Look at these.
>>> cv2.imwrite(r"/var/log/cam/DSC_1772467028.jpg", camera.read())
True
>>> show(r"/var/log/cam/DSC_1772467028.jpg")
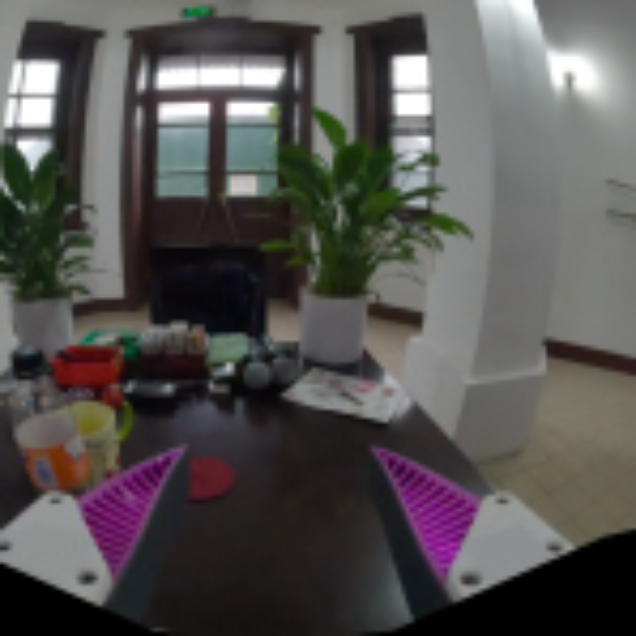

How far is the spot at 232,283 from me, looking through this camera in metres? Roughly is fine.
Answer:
1.2
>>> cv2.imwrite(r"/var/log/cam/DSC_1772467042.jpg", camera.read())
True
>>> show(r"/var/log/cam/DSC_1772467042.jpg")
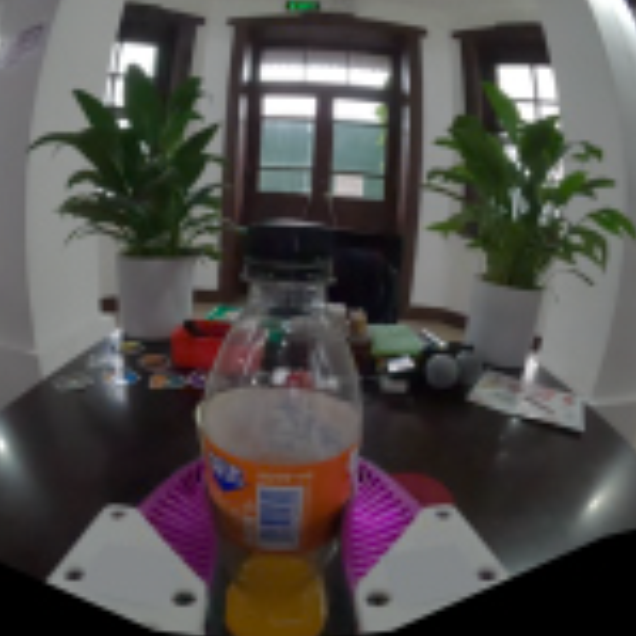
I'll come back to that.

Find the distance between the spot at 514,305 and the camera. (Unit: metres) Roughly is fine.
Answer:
0.6
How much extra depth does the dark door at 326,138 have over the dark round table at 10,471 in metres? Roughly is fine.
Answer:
3.2
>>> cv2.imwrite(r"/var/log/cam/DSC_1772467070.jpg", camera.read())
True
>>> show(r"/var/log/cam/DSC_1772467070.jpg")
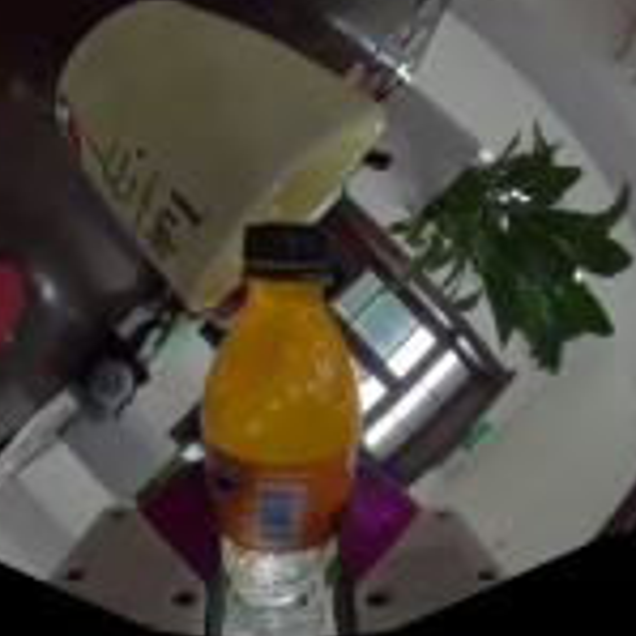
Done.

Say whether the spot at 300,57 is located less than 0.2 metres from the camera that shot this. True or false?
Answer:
True.
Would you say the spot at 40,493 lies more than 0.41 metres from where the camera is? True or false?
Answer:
True.
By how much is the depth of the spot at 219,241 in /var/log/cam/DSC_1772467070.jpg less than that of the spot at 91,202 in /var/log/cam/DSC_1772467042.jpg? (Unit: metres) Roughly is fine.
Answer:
0.4
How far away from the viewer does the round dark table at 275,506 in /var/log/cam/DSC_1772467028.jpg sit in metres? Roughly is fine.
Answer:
0.4
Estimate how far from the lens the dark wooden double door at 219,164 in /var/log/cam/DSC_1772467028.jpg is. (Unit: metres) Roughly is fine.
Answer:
3.5
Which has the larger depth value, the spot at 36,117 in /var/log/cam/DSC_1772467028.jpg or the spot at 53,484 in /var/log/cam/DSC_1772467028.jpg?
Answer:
spot at 36,117 in /var/log/cam/DSC_1772467028.jpg
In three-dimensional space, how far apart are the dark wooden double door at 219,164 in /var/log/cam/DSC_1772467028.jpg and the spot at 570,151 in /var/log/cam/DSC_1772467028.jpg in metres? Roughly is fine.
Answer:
3.4
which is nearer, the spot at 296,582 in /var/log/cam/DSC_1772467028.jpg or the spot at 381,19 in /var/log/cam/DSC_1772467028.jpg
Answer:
spot at 296,582 in /var/log/cam/DSC_1772467028.jpg
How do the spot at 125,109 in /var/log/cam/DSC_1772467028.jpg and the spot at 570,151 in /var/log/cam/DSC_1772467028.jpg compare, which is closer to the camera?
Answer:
spot at 570,151 in /var/log/cam/DSC_1772467028.jpg
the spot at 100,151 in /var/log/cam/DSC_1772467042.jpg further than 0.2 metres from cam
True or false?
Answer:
True.
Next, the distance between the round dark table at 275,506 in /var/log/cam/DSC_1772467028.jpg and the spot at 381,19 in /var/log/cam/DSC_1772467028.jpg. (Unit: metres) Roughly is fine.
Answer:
3.9
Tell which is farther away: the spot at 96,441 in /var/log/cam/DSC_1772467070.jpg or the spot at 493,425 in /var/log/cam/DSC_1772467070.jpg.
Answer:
spot at 493,425 in /var/log/cam/DSC_1772467070.jpg
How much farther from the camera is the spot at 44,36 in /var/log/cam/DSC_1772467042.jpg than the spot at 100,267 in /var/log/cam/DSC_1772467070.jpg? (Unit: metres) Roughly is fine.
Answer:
0.5
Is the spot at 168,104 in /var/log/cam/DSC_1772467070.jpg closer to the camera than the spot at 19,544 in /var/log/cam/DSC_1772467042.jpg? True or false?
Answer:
True.
